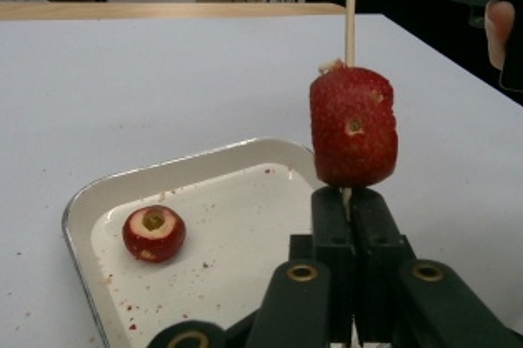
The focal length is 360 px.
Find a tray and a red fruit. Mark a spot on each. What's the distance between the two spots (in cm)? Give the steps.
Tray: pixel (239, 188), depth: about 23.3 cm
Red fruit: pixel (352, 94), depth: about 7.4 cm
Difference across the image: about 5.5 cm
Depth difference = 23.3 - 7.4 = 15.9 cm
Distance = sqrt(difference across the image^2 + depth difference^2) = sqrt(5.5^2 + 15.9^2) = 16.8 cm
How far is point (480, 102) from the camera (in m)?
0.416
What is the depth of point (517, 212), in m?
0.285
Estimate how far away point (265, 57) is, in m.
0.376
